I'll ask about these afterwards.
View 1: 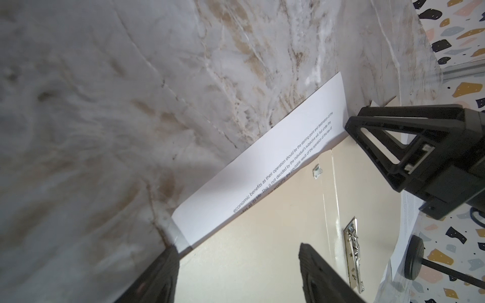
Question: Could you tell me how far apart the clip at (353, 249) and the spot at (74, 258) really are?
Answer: ~29.0 centimetres

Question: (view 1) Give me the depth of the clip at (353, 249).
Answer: ~23.5 centimetres

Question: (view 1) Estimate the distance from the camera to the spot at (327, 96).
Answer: ~17.4 centimetres

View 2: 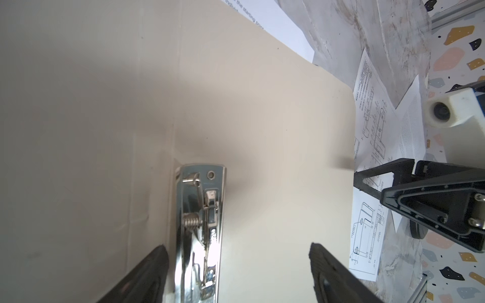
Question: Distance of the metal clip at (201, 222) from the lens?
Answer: ~11.0 centimetres

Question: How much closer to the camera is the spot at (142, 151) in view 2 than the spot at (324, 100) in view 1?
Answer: 7.5 centimetres

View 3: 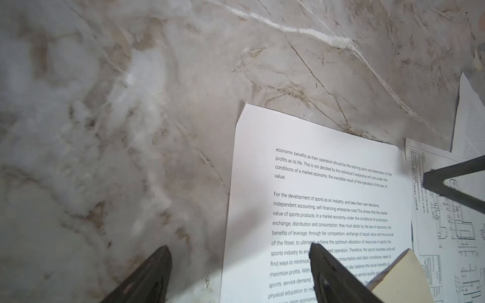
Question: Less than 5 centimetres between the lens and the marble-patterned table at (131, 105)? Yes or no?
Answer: no

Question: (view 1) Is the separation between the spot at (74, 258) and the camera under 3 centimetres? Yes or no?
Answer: no

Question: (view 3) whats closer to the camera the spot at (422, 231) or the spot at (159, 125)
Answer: the spot at (159, 125)

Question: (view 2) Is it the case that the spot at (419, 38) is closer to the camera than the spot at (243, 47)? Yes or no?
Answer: no

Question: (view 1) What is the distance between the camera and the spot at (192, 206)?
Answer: ~10.3 centimetres

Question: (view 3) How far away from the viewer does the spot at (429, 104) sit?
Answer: ~23.9 centimetres

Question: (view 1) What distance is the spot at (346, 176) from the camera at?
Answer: ~21.3 centimetres

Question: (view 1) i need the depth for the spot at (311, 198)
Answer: ~17.2 centimetres

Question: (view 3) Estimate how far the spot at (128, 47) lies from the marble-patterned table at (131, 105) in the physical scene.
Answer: ~3.6 centimetres

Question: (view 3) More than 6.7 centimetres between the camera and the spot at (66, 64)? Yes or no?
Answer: yes

